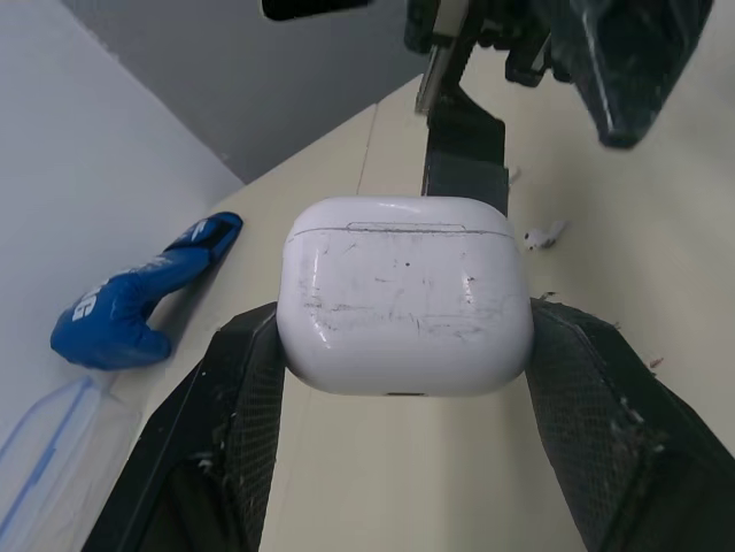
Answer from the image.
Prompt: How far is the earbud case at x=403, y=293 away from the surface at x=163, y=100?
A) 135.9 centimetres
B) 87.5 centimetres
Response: B) 87.5 centimetres

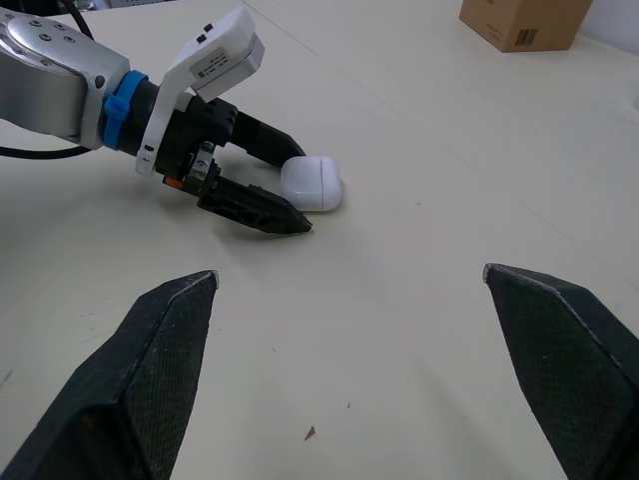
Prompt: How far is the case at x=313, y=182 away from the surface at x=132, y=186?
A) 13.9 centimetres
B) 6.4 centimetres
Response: A) 13.9 centimetres

